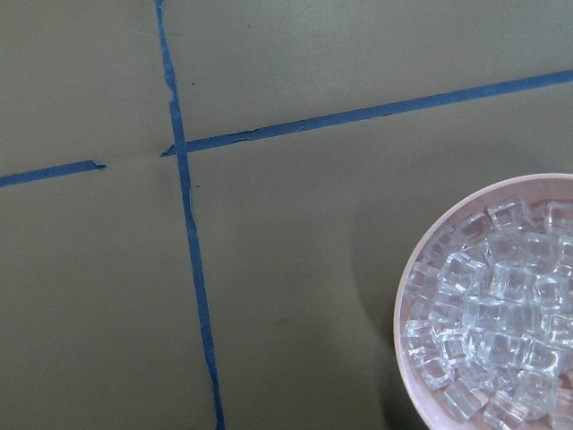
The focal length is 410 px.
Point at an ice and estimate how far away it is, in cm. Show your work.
Location: (462, 402)
Endpoints: (449, 385), (476, 412)
Apparent span = √((476 - 449)² + (412 - 385)²) = 38 px
Physical span ≈ 2.7 cm
Distance = focal length · physical span / apparent span = 410 · 2.7 / 38 = 29.1 cm
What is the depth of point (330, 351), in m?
0.36
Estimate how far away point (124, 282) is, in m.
0.38
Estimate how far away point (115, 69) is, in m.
0.39
